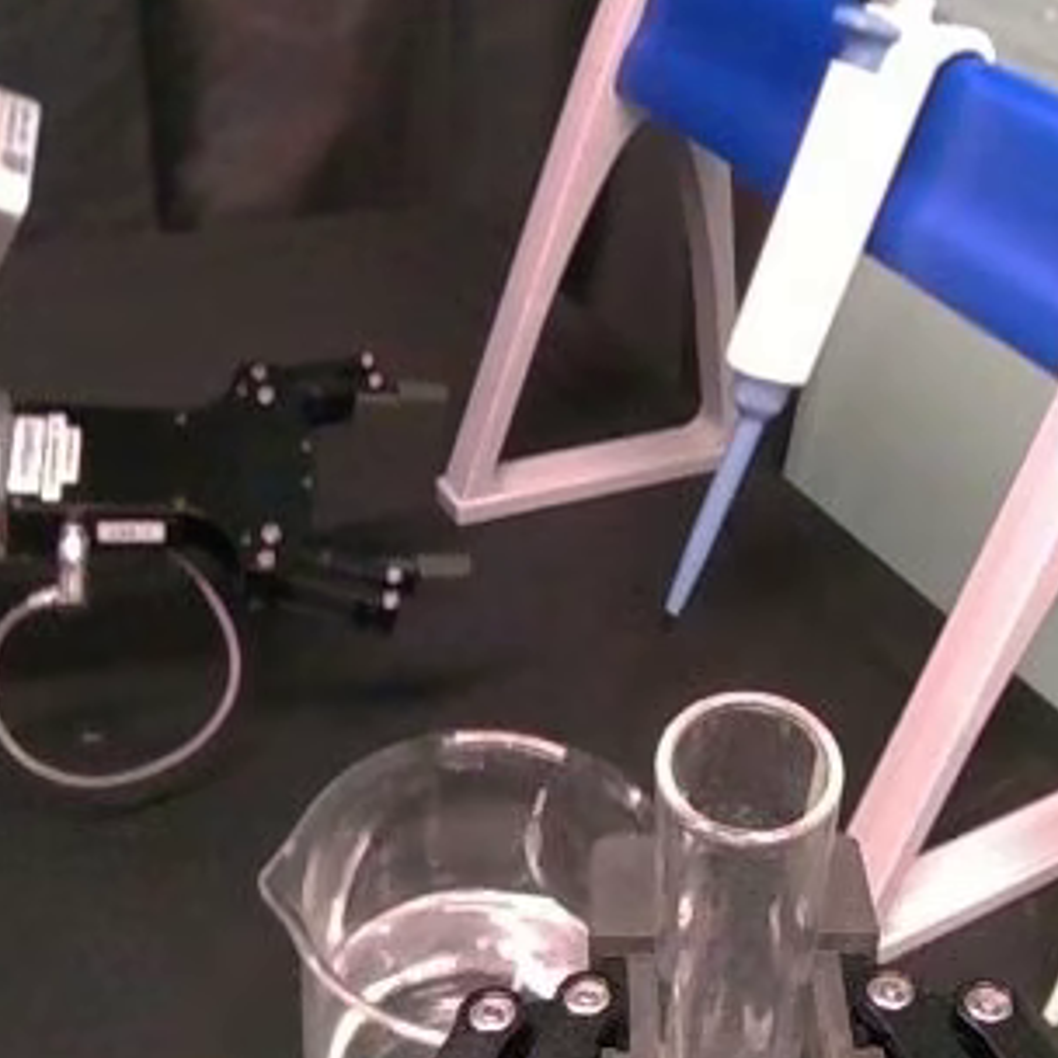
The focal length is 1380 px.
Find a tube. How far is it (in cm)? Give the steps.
Pixel: (749, 777)
Edges: (662, 925), (819, 925)
Size in pixels = 819 - 662 = 157 px
True size ≈ 1.6 cm
Depth = focal length × true size / size in pixels = 1380 × 1.6 / 157 = 14.1 cm
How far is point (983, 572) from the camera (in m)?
0.397
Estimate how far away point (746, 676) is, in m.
0.573
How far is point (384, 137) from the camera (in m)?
0.894
